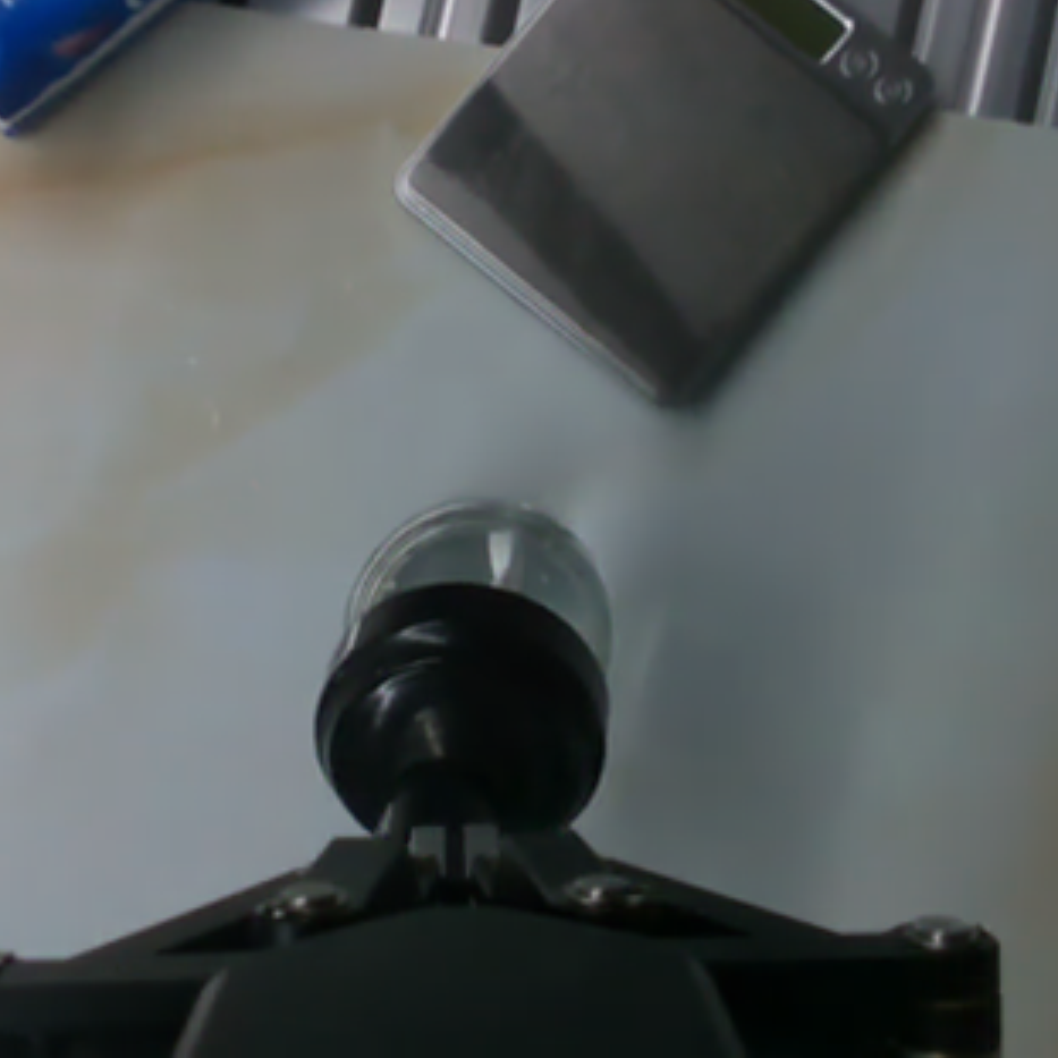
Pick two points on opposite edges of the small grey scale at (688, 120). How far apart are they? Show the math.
Real size ≈ 10.4 cm
Opposite edges: (527, 25), (812, 253)
Size in pixels = √((812 − 527)² + (253 − 25)²) = 365 px
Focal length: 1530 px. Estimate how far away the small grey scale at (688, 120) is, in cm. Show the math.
Distance = focal length × real size / size in pixels = 1530 × 10.4 / 365 = 43.6 cm
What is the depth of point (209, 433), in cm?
44.8
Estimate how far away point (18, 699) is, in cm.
44.2
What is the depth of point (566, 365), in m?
0.449
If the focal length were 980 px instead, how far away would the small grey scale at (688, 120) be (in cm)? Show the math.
Distance = focal length × real size / size in pixels = 980 × 10.4 / 365 = 27.9 cm
